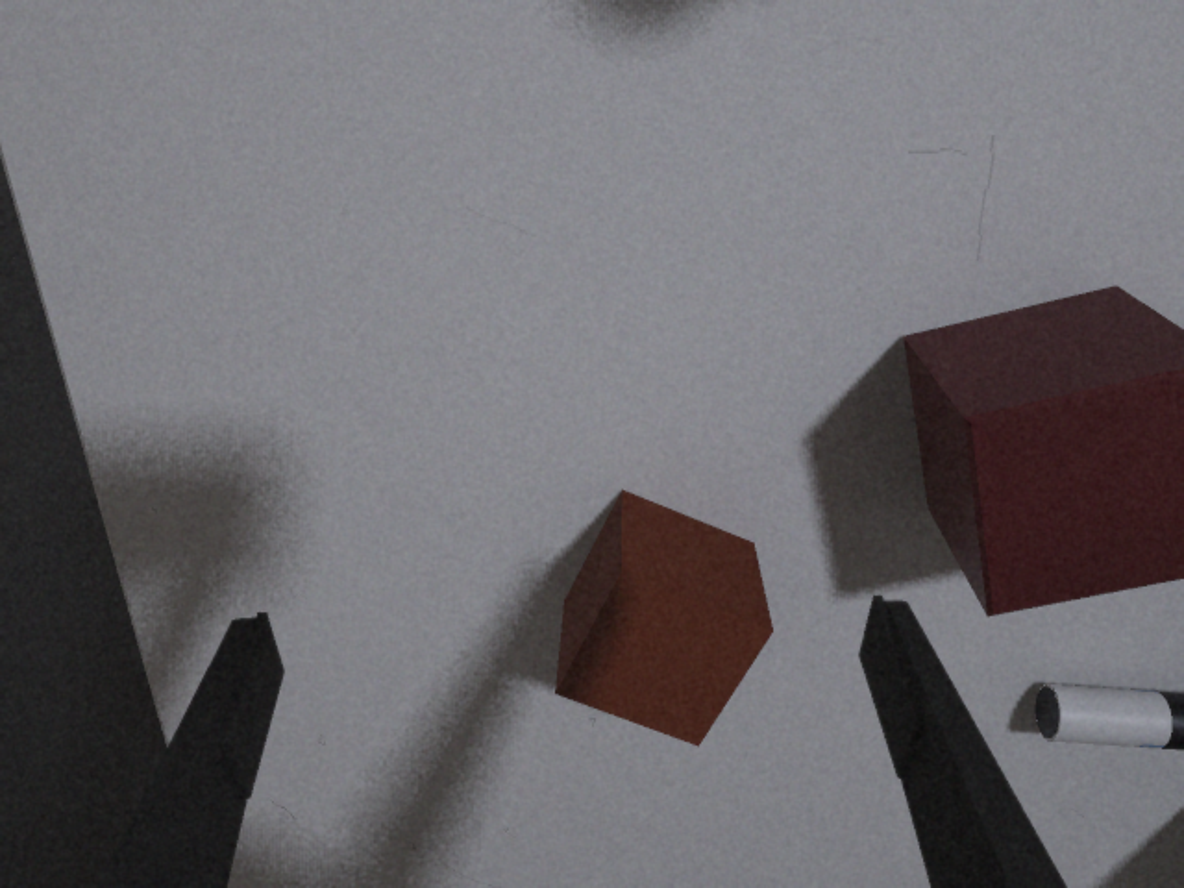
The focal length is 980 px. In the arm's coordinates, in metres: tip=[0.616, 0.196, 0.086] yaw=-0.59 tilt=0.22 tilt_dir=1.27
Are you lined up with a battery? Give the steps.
Battery: at (1110, 716)
Spot straight below the gripper: (596, 341)
Offset right in the picture ≈ 0.129 m
Offset up in the picture ≈ -0.095 m
Picture right, in the arm's axes = (cos(yaw), sin(yaw)) = (cos(-0.59), sin(-0.59)) = (0.831, -0.556)
Picture up, in the arm's axes = (-sin(yaw), cos(yaw)) = (0.556, 0.831)
Move = offset right · picture right + offset up · picture up = 0.129 · (0.831, -0.556) + (-0.095) · (0.556, 0.831) = (0.054, -0.151) m
New position = tip + move = (0.616, 0.196) + (0.054, -0.151) = (0.670, 0.045) m
Distance to move = √(0.054² + (-0.151)²) = 0.160 m
Lined up (within 0.02 m)? 0.160 ≥ 0.02, so no
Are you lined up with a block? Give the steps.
Block: at (663, 620)
Spot straight below the gripper: (596, 341)
Offset right in the picture ≈ 0.015 m
Offset up in the picture ≈ -0.050 m
Picture right, in the arm's axes = (cos(yaw), sin(yaw)) = (cos(-0.59), sin(-0.59)) = (0.831, -0.556)
Picture up, in the arm's axes = (-sin(yaw), cos(yaw)) = (0.556, 0.831)
Move = offset right · picture right + offset up · picture up = 0.015 · (0.831, -0.556) + (-0.050) · (0.556, 0.831) = (-0.015, -0.050) m
New position = tip + move = (0.616, 0.196) + (-0.015, -0.050) = (0.601, 0.146) m
Distance to move = √((-0.015)² + (-0.050)²) = 0.052 m
Lined up (within 0.02 m)? 0.052 ≥ 0.02, so no
